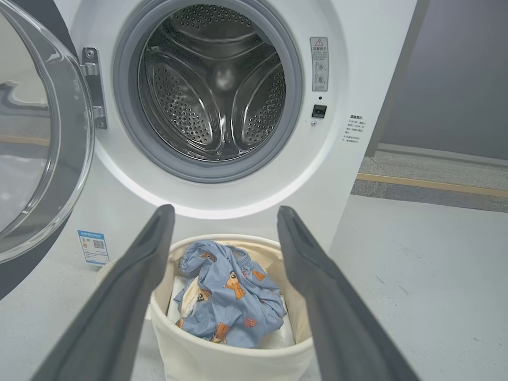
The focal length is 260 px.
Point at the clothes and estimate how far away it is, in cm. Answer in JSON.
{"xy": [230, 296], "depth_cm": 44.1}
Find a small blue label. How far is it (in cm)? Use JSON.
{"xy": [92, 246], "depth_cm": 66.9}
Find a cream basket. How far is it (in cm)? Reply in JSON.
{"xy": [225, 364], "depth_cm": 37.7}
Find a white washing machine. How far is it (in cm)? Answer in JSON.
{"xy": [346, 174], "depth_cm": 49.8}
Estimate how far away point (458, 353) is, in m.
0.603
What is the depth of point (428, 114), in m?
1.348
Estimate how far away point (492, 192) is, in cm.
116.3
